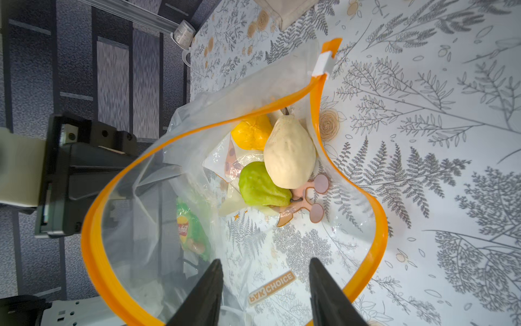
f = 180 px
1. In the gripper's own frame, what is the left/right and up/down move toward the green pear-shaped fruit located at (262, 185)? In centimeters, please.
0.3 cm to the left / 6.4 cm down.
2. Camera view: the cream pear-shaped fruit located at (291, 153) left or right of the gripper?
Right.
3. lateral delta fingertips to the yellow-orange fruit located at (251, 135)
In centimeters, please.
2.2 cm to the left.
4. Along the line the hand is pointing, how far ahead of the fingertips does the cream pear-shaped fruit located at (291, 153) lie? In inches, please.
About 5.6 in.
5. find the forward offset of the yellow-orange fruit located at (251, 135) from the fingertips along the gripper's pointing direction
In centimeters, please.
About 22.3 cm.
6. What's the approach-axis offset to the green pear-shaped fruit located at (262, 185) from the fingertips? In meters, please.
About 0.174 m.
